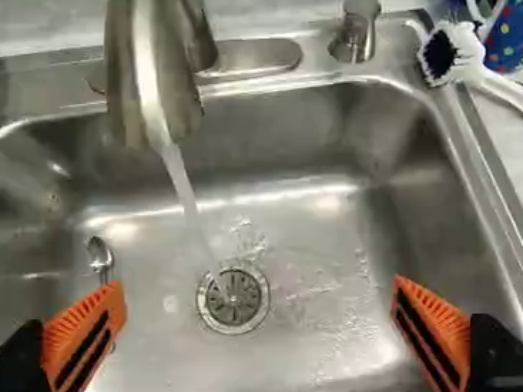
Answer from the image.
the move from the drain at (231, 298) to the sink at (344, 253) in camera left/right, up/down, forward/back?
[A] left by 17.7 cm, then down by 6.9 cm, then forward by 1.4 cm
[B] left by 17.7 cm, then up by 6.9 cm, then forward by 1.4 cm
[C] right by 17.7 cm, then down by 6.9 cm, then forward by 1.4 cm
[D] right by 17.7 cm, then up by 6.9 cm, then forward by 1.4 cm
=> D
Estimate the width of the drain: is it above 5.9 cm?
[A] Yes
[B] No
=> A
